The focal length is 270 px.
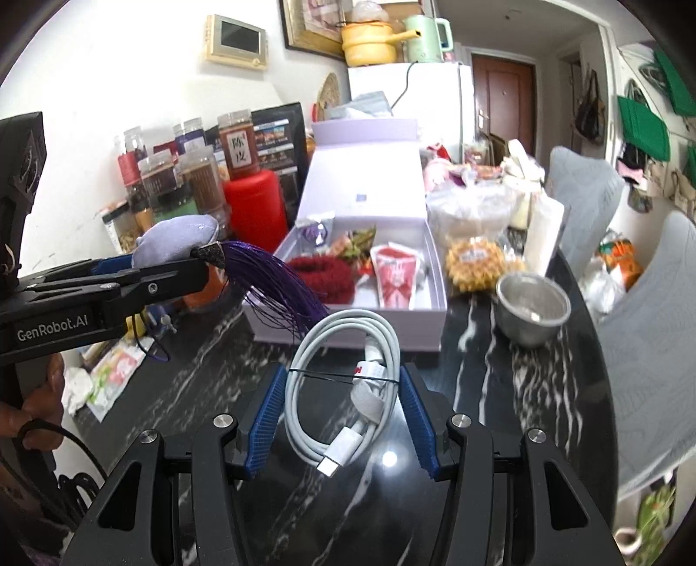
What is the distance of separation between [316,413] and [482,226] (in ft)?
1.090

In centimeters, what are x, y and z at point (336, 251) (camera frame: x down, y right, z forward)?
(-6.2, -0.9, 36.0)

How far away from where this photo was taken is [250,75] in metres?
0.518

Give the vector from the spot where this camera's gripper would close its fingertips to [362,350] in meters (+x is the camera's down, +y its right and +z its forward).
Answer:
(0.022, 0.021, 0.162)

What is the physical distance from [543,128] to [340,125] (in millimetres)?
3499

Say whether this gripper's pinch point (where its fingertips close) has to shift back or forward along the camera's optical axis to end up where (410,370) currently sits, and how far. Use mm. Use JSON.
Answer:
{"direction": "back", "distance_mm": 22}

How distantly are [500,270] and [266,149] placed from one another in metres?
0.455

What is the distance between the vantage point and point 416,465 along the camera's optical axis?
184mm

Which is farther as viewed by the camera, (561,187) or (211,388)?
(561,187)

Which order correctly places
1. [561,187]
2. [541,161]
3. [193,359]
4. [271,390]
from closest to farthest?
[271,390] < [193,359] < [561,187] < [541,161]

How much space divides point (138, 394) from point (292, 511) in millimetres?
246

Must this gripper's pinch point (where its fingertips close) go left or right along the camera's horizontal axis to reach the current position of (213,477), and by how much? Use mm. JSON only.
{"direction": "left", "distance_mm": 33}

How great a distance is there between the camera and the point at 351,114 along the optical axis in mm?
578

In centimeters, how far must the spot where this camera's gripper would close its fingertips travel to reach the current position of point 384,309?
13.4

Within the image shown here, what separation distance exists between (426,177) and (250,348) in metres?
0.520

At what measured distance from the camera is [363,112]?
57.2 centimetres

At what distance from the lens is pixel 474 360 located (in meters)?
0.258

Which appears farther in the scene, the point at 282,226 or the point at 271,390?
the point at 282,226

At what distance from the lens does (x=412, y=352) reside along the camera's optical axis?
0.280 metres

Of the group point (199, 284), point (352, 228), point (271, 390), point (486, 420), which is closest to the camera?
point (271, 390)

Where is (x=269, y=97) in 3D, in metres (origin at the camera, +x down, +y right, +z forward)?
(-0.571, -0.209, 0.592)

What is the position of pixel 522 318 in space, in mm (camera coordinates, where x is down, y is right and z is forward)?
(21, 183, 229)

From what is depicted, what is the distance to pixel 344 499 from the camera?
168 millimetres

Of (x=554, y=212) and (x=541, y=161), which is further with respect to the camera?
(x=541, y=161)

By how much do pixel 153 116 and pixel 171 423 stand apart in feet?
1.770

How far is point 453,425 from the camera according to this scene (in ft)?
0.232

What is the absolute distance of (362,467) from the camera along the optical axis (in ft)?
0.622
